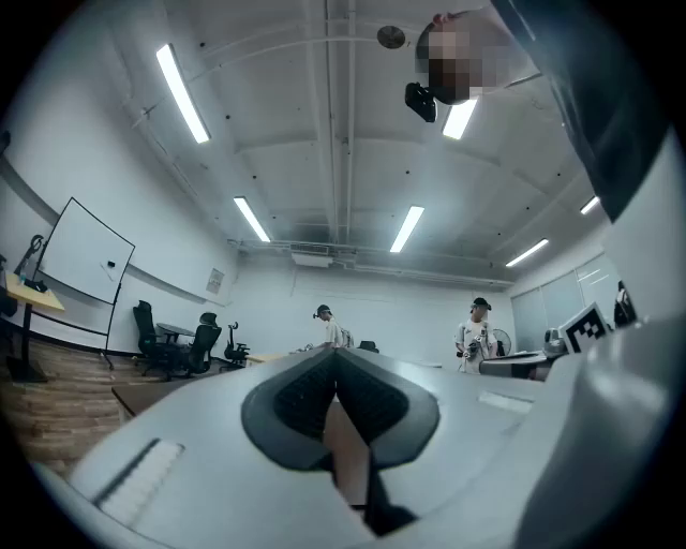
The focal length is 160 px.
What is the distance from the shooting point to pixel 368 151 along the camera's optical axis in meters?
2.071

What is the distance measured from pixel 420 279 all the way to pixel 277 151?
4.232 meters

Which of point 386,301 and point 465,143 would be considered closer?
point 465,143

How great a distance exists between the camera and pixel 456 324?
369.2 cm

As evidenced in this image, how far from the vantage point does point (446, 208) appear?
285.1cm

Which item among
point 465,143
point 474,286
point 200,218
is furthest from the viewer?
point 474,286

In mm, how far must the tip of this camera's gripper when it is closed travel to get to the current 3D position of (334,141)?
2466

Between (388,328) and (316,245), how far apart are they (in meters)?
2.638

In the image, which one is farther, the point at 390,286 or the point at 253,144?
the point at 390,286

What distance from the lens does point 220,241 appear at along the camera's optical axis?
3.583 metres

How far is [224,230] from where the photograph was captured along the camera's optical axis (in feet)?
11.787

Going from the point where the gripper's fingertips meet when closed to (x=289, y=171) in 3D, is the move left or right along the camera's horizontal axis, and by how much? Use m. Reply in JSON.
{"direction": "left", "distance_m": 0.839}

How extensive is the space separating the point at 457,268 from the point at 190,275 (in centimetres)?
676.4

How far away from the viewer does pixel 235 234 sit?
3.793 meters

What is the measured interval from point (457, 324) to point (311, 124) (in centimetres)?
531.2

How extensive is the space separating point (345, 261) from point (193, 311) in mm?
3767

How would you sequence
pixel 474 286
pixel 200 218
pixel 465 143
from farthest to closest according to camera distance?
pixel 474 286
pixel 200 218
pixel 465 143

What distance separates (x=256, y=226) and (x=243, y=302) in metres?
2.371

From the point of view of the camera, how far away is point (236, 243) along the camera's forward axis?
383.5 cm

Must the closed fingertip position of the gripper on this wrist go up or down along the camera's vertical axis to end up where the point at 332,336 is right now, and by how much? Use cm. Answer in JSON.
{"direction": "down", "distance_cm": 88.4}

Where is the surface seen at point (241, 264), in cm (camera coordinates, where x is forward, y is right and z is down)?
(447.9, -296.5, -20.6)

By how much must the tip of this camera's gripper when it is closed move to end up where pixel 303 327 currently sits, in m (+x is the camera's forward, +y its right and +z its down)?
(3.665, -0.872, 1.330)

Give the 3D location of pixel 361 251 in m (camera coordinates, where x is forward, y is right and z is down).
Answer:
(3.945, 0.556, -0.488)

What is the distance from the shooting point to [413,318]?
379.9 cm

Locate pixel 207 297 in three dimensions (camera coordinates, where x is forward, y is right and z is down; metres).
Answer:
(3.284, -3.224, 0.650)

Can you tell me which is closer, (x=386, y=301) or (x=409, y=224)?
(x=409, y=224)

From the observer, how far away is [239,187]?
2.613 meters
